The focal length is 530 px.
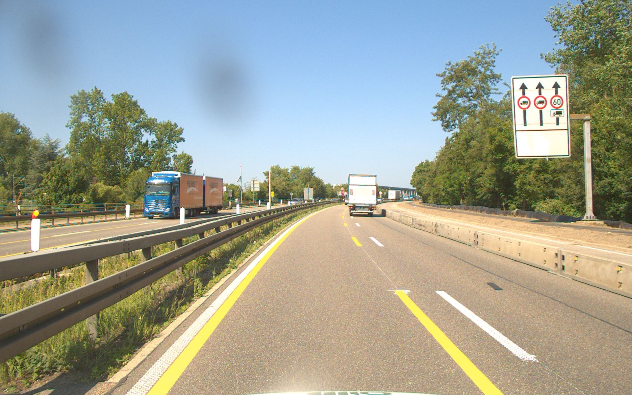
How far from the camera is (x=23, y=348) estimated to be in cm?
382

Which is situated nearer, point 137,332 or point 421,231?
point 137,332

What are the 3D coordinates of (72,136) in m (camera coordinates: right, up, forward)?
(-37.21, 8.30, 79.58)

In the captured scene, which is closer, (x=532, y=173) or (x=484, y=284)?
(x=484, y=284)

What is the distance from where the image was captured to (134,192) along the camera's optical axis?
248ft

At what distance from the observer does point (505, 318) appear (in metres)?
6.96

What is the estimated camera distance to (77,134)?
79.8 meters

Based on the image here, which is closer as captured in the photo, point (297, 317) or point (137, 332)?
point (137, 332)

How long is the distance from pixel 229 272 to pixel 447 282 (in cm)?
430

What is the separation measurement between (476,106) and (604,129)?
24521 millimetres

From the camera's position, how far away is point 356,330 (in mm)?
6334

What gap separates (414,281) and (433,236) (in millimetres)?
12872

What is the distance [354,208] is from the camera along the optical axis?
43.6 metres

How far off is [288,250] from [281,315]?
29.1ft

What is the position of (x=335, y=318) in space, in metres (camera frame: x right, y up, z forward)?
(0.19, -1.56, 7.04)

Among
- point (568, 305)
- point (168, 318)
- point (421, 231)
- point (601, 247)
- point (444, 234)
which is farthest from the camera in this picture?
point (421, 231)

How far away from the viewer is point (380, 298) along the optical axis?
8.30 meters

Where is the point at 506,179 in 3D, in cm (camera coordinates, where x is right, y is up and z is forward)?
(1552, 119, 4458)

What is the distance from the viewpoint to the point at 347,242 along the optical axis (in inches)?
750

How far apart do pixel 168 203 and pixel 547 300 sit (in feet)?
139

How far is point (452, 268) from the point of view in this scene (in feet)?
40.0

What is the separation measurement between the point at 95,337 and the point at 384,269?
7231 millimetres

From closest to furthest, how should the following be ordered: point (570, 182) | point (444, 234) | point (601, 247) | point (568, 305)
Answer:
point (568, 305)
point (601, 247)
point (444, 234)
point (570, 182)
